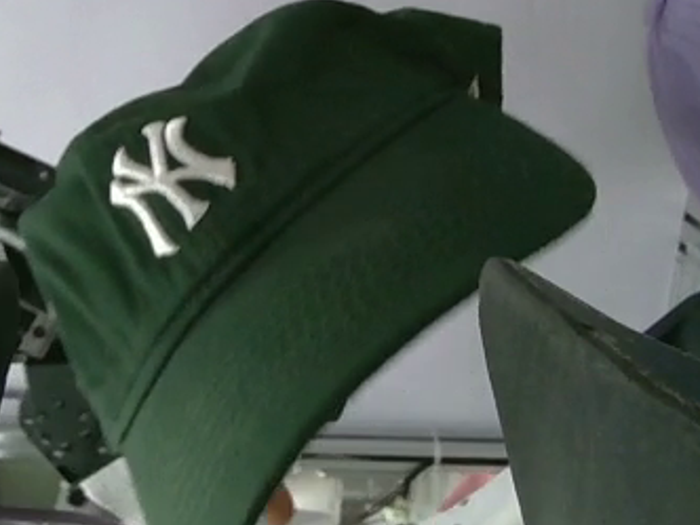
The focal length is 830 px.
I want to add a text label beside the dark brim on its side away from the gripper. Should it go to the right or left of the dark brim? Right
In a copy of this image mirrored left-to-right, is the dark brim to the left or right of the cap near [251, 232]? Left
